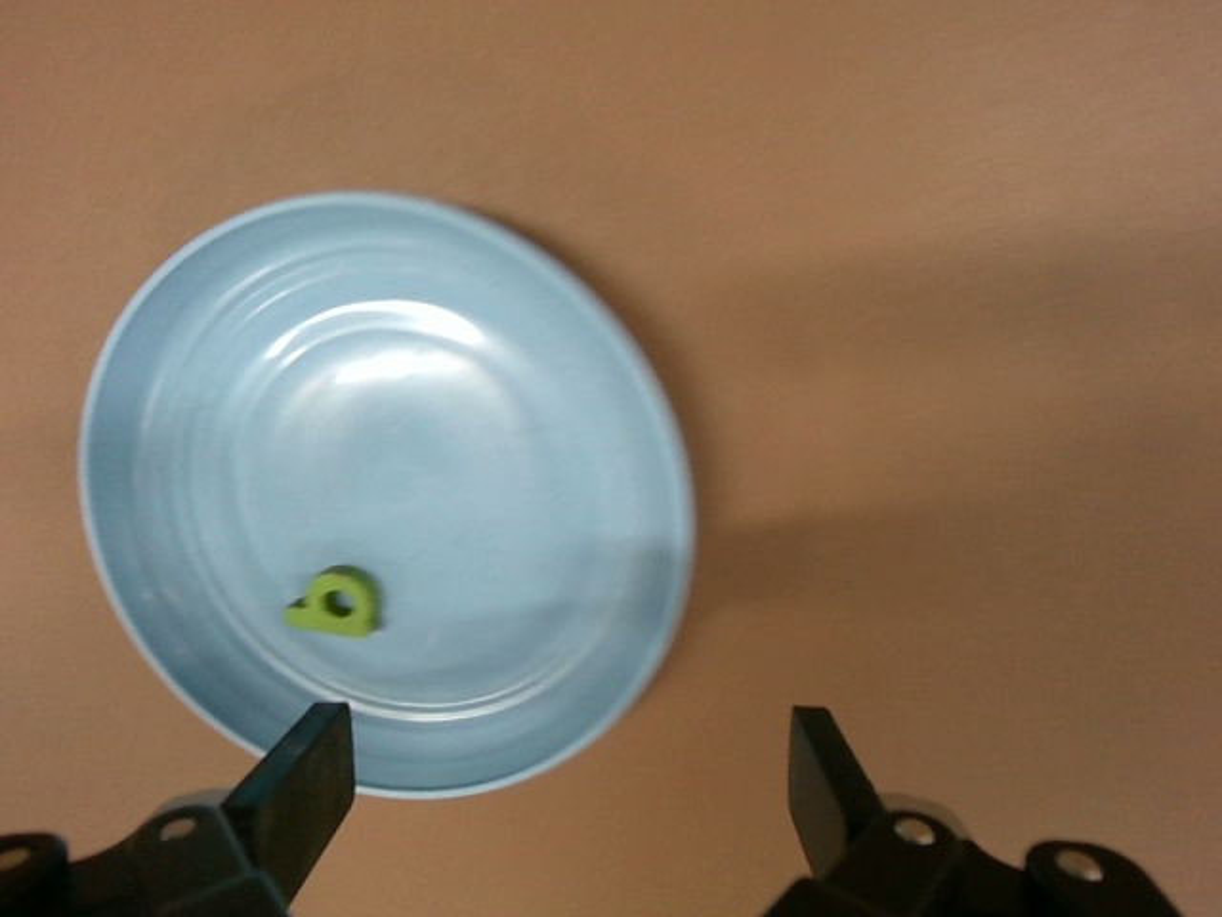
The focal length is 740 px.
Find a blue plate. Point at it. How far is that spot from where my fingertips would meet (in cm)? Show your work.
Where the fingertips would meet: at (570, 746), depth ≈ 16.4 cm
Blue plate: at (384, 383), depth ≈ 24.6 cm
Forward = object depth - fingertip depth = 24.6 - 16.4 = 8.2 cm
Right of the fingertips ≈ -6.7 cm
Down from the fingertips ≈ -9.0 cm
Straight-line distance = sqrt(forward^2 + right^2 + down^2) = sqrt(8.2^2 + (-6.7)^2 + (-9.0)^2) = 13.9 cm
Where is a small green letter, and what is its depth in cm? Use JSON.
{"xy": [337, 602], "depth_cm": 26.3}
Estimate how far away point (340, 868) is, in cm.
30.0
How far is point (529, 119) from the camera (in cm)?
22.6
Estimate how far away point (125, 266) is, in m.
0.250
